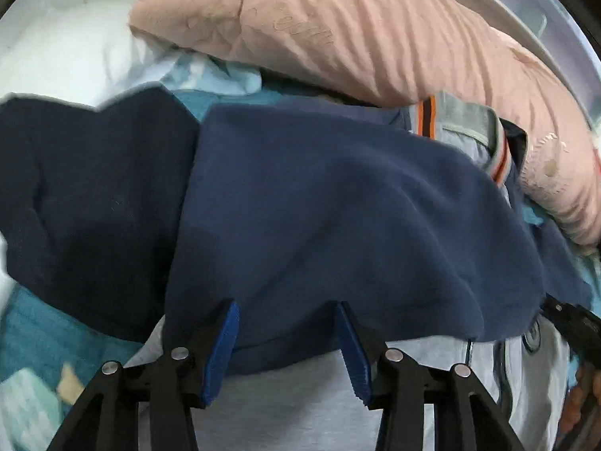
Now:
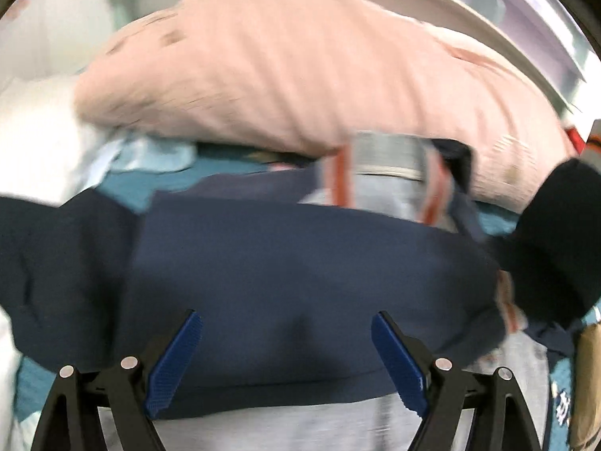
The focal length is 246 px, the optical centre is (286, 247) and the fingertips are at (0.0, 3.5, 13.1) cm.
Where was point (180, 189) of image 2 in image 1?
[259, 104]
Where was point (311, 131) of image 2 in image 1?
[394, 81]
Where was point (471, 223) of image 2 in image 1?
[518, 202]
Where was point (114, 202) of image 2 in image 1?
[178, 104]
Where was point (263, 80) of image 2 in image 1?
[359, 22]
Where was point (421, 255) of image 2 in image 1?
[490, 215]
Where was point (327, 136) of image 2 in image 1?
[407, 90]
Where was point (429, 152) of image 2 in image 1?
[498, 124]
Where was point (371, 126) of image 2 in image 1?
[450, 90]
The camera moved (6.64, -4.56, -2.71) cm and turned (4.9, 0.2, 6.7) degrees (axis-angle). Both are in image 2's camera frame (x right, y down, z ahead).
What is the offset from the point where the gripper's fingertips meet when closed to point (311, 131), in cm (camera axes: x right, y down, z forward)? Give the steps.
Match in image 1: (394, 81)
Lens distortion: too large to triangulate
Estimated depth: about 23.7 cm
Right of the camera: about 2.6 cm
Down from the camera: about -12.2 cm
Offset = (right, down, depth) - fingertips = (2.6, -12.2, 23.7) - (0.0, 3.5, 13.1) = (2.6, -15.7, 10.6) cm
If I closed now, would that point be between the fingertips? no
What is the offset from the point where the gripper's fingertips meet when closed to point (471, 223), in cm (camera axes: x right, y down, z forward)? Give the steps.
Match in image 1: (518, 202)
Lens distortion: too large to triangulate
Estimated depth: about 23.9 cm
Right of the camera: about 22.9 cm
Down from the camera: about -3.0 cm
Offset = (right, down, depth) - fingertips = (22.9, -3.0, 23.9) - (0.0, 3.5, 13.1) = (22.9, -6.5, 10.8) cm
If I closed now, would that point be between the fingertips? no
